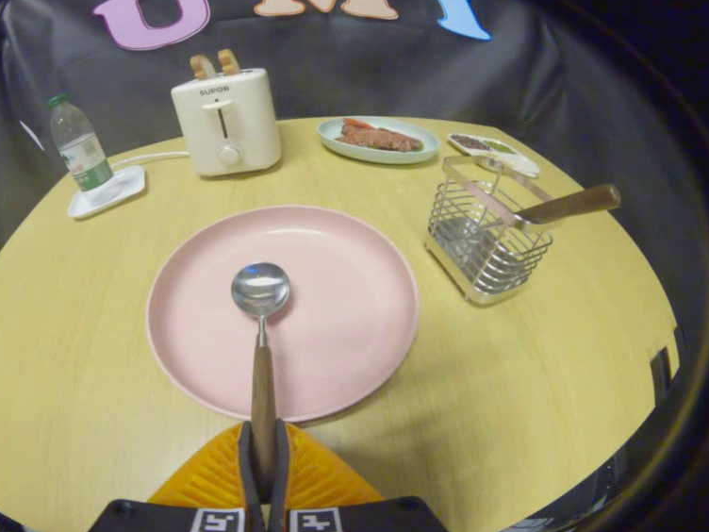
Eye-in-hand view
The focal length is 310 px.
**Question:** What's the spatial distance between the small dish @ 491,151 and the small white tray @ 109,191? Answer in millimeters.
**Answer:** I'd say 677 mm.

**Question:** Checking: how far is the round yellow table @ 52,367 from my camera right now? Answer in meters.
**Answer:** Somewhere near 0.161 m.

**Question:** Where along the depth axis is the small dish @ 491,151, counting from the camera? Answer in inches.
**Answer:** Around 20.6 in.

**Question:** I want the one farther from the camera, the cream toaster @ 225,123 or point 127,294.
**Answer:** The cream toaster @ 225,123 is farther.

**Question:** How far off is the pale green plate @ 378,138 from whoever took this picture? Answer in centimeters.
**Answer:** Looks like 44.2 cm.

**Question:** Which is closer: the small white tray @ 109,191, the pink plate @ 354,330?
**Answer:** The pink plate is nearer.

